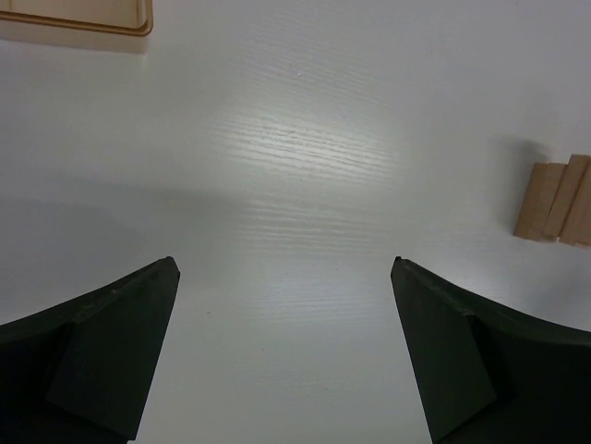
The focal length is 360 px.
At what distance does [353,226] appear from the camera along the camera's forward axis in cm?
29.1

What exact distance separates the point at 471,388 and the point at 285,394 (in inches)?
9.91

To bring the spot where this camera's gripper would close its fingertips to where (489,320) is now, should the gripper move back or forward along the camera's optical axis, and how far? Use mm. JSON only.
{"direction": "back", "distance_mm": 68}

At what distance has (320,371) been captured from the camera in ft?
1.029

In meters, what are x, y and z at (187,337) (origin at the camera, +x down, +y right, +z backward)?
(0.084, -0.081, -0.263)

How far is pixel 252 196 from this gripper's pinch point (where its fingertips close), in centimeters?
11.6

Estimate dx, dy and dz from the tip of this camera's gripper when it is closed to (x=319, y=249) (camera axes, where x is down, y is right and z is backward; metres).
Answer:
(0.002, 0.023, -0.136)

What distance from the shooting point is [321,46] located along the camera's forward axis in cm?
24.9

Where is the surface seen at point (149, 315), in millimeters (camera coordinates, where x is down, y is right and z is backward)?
(32, -51, -124)

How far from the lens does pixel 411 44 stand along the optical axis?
0.893ft

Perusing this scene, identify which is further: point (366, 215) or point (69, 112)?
point (366, 215)

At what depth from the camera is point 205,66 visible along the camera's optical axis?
22.6 cm

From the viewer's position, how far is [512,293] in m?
0.380

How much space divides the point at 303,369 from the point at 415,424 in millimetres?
159

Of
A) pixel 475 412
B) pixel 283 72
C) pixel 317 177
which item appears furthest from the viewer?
pixel 317 177

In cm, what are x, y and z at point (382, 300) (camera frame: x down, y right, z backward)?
(6.8, 7.4, -31.9)

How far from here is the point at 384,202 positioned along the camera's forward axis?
0.296 metres

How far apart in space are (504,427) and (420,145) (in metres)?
0.252

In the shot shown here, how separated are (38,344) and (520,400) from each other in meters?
0.093

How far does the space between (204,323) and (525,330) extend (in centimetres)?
23.1

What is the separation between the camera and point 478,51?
0.966ft

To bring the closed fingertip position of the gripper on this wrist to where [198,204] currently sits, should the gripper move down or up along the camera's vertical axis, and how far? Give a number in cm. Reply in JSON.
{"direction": "up", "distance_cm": 3.0}

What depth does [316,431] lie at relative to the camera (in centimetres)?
32.8

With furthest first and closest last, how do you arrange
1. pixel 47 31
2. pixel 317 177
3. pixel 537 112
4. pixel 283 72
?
pixel 537 112
pixel 317 177
pixel 283 72
pixel 47 31

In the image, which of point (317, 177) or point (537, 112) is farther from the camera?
point (537, 112)

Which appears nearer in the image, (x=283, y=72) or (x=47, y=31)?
(x=47, y=31)

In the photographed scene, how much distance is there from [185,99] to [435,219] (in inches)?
8.89
